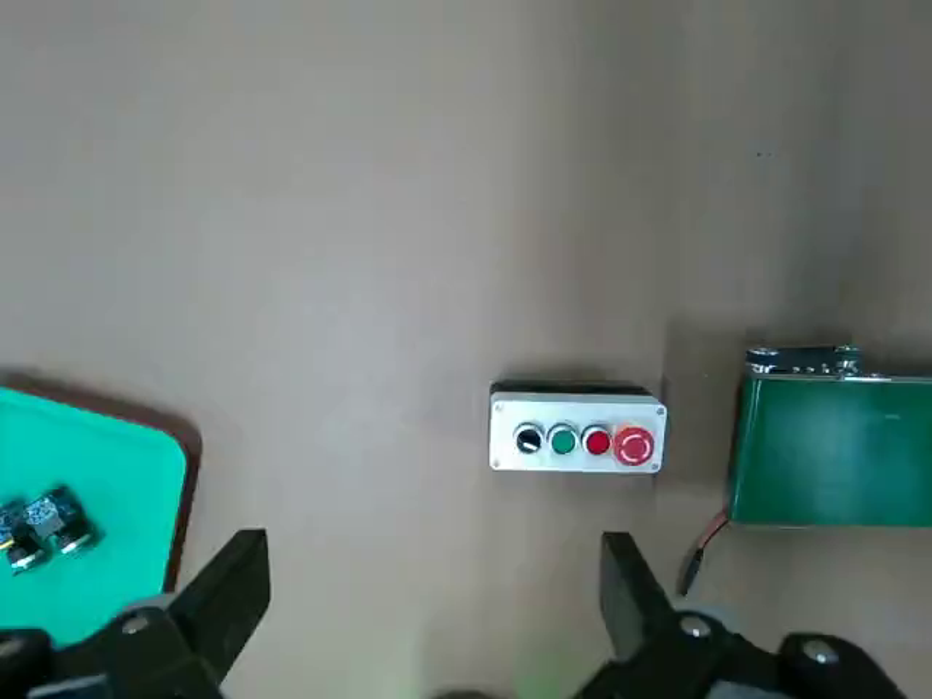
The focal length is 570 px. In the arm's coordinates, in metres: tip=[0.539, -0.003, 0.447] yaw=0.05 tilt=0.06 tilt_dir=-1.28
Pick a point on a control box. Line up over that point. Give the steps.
Control box: pixel (578, 431)
Going straight down, the gripper lands at: (462, 329)
Gap right in the picture ≈ 0.114 m
Gap up in the picture ≈ -0.092 m
Picture right, in the arm's axes = (cos(yaw), sin(yaw)) = (cos(0.05), sin(0.05)) = (0.999, 0.050)
Picture up, in the arm's axes = (-sin(yaw), cos(yaw)) = (-0.050, 0.999)
Move = gap right · picture right + gap up · picture up = 0.114 · (0.999, 0.050) + (-0.092) · (-0.050, 0.999) = (0.118, -0.086) m
Goal = tip + move = (0.539, -0.003) + (0.118, -0.086) = (0.657, -0.089) m
Length of the move = √(0.118² + (-0.086)²) = 0.146 m
Already lined up (within 0.02 m)? 0.146 ≥ 0.02, so no
